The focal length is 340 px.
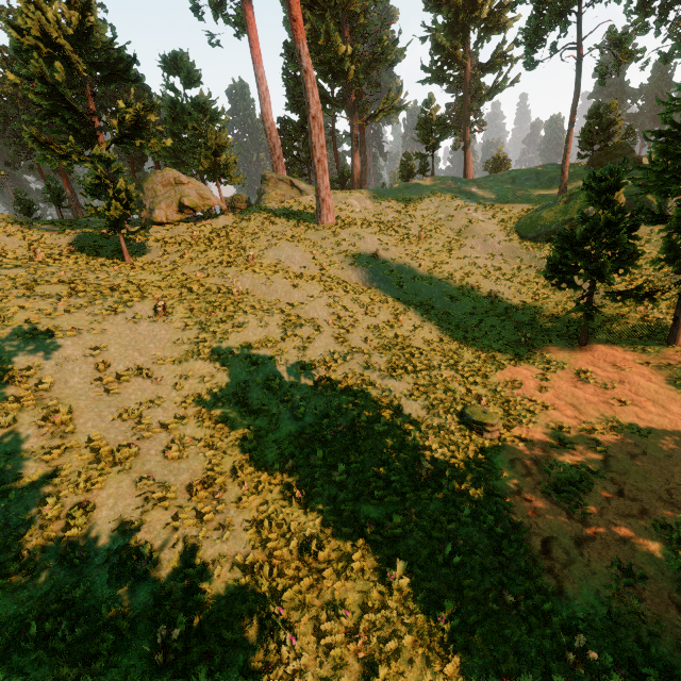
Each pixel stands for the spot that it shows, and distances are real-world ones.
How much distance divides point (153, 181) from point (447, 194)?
1074 inches

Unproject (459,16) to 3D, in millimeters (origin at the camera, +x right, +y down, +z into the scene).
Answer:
(13959, -38122, 40062)

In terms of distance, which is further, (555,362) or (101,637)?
(555,362)

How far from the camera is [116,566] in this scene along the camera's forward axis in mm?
7516

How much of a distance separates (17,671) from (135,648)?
5.80 feet

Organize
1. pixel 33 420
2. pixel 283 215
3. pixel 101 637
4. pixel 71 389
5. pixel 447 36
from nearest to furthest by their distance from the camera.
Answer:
1. pixel 101 637
2. pixel 33 420
3. pixel 71 389
4. pixel 283 215
5. pixel 447 36

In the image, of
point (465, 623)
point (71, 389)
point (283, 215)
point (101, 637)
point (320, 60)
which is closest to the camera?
point (101, 637)

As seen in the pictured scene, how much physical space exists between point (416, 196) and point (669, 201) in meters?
20.1

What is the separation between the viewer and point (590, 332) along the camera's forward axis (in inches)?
753

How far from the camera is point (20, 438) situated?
367 inches

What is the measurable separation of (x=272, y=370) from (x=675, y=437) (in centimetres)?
1518

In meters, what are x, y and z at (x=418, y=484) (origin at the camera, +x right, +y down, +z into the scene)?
(2.52, 4.64, 10.96)

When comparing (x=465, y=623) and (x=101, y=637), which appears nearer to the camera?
(x=101, y=637)

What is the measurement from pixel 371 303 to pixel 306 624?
1552cm

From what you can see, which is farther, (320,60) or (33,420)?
(320,60)

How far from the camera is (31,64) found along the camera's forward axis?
21234 mm

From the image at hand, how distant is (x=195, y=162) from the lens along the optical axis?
3400 cm

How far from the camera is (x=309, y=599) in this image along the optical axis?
7770 mm

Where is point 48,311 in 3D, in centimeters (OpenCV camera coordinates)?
(-1190, -119, 1387)

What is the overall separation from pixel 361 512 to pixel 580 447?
8.83 meters

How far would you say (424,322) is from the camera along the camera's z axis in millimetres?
20156

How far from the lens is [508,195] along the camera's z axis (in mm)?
35188

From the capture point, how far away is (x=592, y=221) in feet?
49.7
